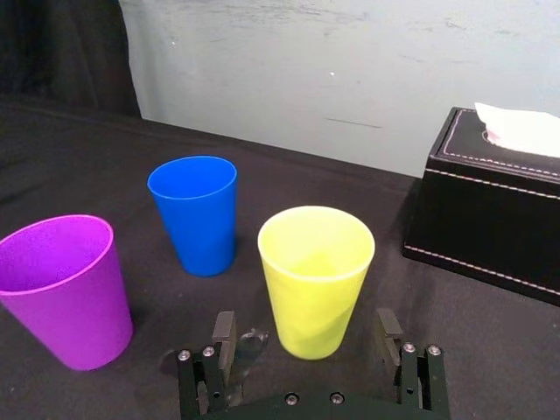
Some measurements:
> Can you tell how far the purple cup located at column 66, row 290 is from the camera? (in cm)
It's roughly 17 centimetres from the lens.
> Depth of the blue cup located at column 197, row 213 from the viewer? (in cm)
It's 23 centimetres away.
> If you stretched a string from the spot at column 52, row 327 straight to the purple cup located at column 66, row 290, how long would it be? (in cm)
3 centimetres or so.
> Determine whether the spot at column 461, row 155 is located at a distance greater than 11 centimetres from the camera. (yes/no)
Yes
